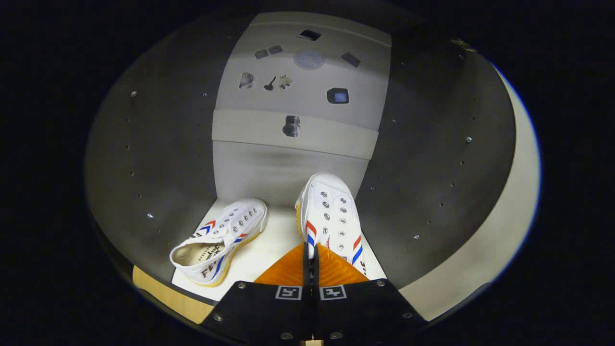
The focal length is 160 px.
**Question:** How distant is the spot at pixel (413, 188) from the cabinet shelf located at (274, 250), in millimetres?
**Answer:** 243 mm

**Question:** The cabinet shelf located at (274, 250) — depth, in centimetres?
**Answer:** 23.3 cm

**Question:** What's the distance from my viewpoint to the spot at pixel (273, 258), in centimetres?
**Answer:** 21.4 cm

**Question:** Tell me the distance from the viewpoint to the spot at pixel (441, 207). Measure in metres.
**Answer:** 0.135 m

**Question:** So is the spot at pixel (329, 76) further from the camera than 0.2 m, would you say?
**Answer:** Yes

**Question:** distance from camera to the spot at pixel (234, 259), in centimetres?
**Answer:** 19.0 cm

